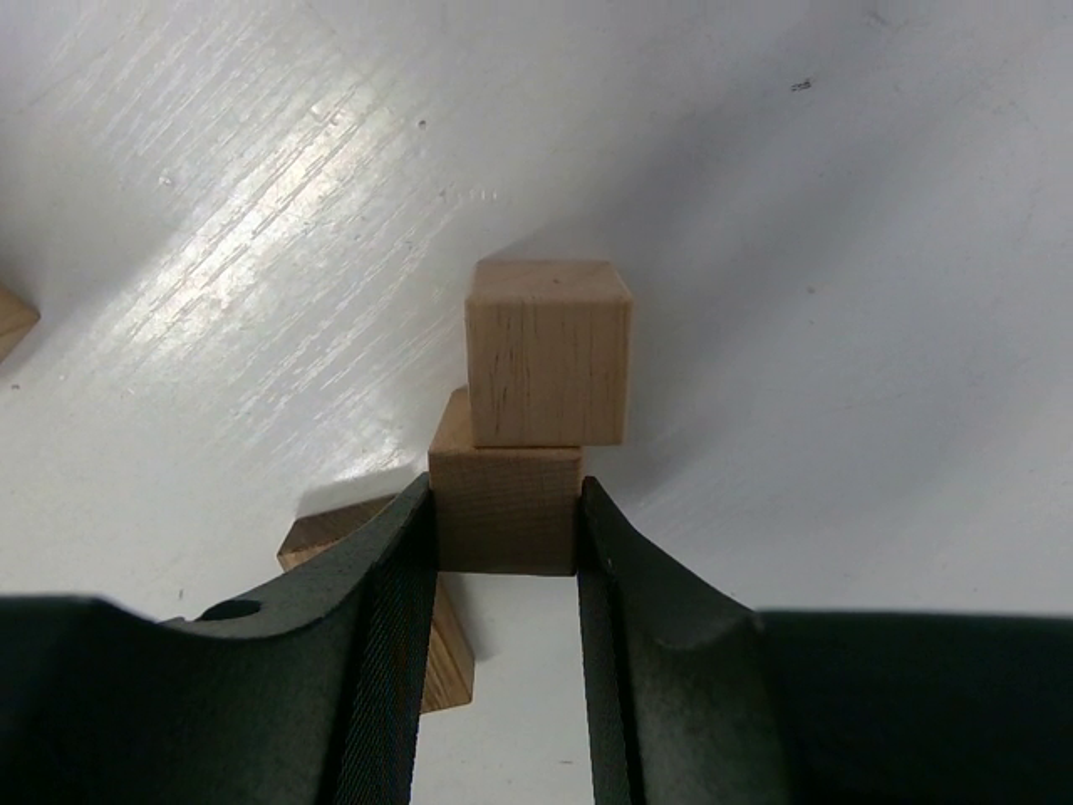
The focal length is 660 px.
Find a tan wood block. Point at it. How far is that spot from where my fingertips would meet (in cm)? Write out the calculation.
Where the fingertips would meet: pixel (508, 484), depth ≈ 14.9 cm
Tan wood block: pixel (507, 503), depth ≈ 12.8 cm
Forward = object depth - fingertip depth = 12.8 - 14.9 = -2.1 cm
Right of the fingertips ≈ 0.1 cm
Down from the fingertips ≈ 0.1 cm
Total distance = √(forward² + right² + down²) = √((-2.1)² + 0.1² + 0.1²) = 2.1 cm
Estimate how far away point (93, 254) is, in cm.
13.8
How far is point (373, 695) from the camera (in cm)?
8.8
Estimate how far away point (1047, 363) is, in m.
0.15
